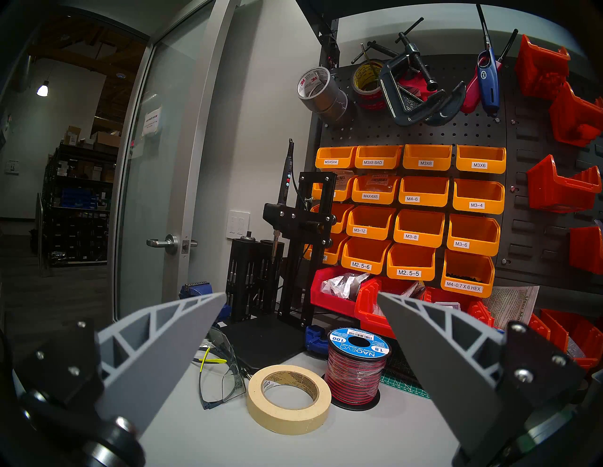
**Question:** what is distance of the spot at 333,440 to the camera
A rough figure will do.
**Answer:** approximately 9 in

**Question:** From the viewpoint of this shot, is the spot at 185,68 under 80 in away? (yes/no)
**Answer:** yes

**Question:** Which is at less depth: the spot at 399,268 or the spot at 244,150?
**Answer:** the spot at 399,268

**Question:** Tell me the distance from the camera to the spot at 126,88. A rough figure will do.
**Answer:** approximately 141 in

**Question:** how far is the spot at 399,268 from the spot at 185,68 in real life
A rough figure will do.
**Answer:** approximately 54 in

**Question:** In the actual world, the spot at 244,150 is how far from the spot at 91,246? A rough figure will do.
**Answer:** approximately 142 in

